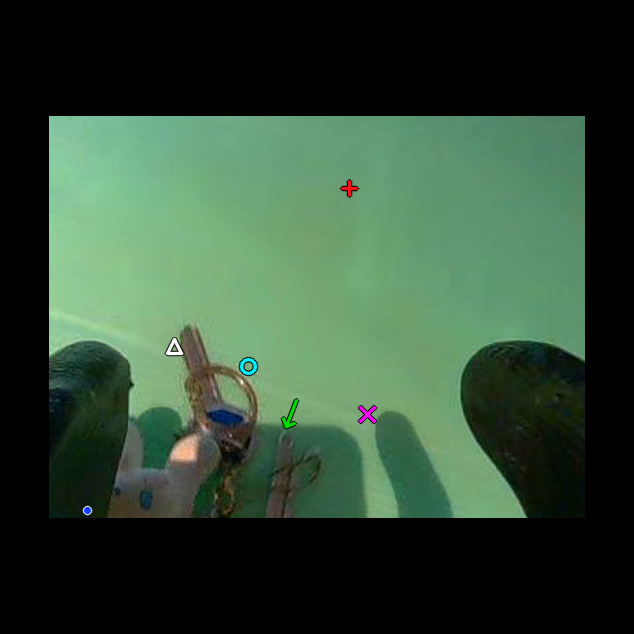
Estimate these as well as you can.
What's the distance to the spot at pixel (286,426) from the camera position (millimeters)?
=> roughly 164 mm
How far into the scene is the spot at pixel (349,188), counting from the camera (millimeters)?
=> roughly 222 mm
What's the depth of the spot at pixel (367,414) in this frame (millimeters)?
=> roughly 175 mm
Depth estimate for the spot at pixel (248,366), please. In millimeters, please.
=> roughly 170 mm
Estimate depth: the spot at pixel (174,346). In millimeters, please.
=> roughly 165 mm
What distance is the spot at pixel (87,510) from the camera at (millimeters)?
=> roughly 77 mm
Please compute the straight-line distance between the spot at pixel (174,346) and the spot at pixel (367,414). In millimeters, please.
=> roughly 61 mm
